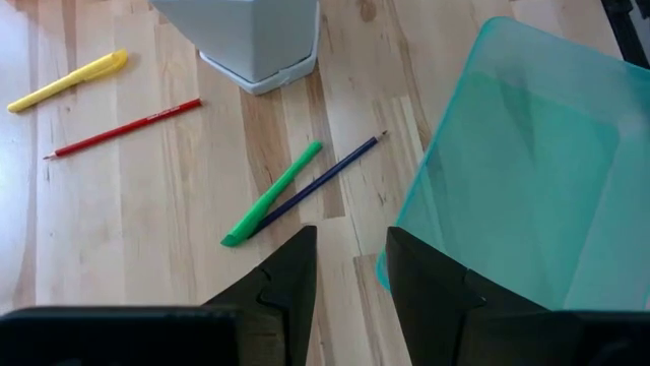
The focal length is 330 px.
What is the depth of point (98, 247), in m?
0.322
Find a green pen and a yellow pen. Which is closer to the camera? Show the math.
Green pen: pixel (242, 230), depth ≈ 31.4 cm
Yellow pen: pixel (109, 64), depth ≈ 35.8 cm
Comparison: 31.4 < 35.8
Closer to the camera: green pen
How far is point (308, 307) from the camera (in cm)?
8.4
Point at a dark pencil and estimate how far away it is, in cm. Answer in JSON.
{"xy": [371, 142], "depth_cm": 33.1}
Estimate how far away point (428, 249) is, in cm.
8.8
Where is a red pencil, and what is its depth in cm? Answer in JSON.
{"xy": [190, 105], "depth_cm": 34.6}
